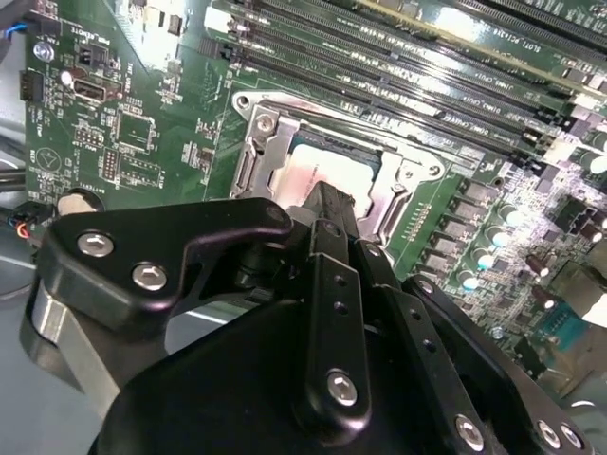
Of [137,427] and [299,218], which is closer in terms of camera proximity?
[137,427]

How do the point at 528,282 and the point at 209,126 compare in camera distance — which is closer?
the point at 209,126

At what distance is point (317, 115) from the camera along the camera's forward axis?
168 mm

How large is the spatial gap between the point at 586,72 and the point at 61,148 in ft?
0.79

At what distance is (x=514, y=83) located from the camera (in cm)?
16.0

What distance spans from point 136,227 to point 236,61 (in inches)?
4.02

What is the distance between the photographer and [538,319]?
0.717 ft

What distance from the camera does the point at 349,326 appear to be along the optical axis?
0.264 ft

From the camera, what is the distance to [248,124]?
169 mm

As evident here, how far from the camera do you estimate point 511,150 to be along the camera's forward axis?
0.17 metres

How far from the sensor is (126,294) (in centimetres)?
6.6

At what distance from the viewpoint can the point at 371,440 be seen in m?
0.07

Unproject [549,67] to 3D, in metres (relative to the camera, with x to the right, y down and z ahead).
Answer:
(0.105, -0.067, 0.157)

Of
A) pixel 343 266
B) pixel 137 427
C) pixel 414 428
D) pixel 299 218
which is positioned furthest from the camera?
pixel 299 218

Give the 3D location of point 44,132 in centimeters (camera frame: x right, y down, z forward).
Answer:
(-12.5, -4.5, 18.0)

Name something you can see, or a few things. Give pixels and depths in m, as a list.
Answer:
- pale plate (327, 169): 0.174 m

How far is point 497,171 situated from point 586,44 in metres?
0.06

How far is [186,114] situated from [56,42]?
6.1 cm
